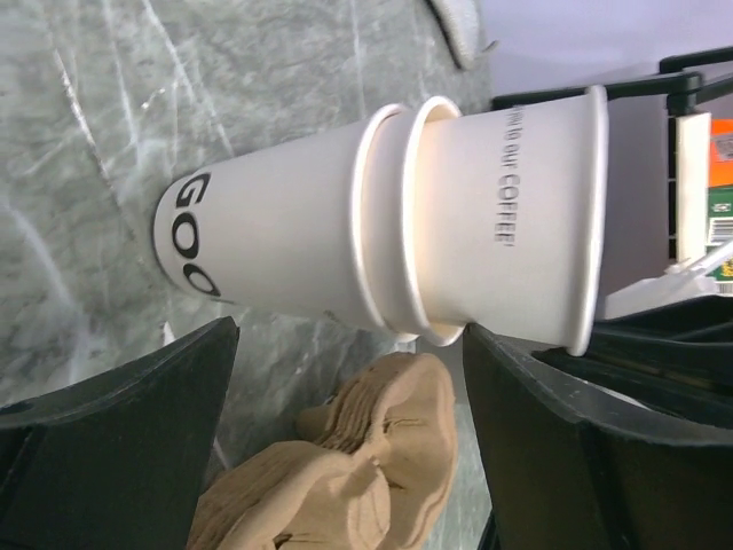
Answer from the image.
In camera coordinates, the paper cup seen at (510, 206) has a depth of 0.120m.
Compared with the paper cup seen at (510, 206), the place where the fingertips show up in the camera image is lower.
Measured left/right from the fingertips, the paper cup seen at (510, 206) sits 0.045m to the right.
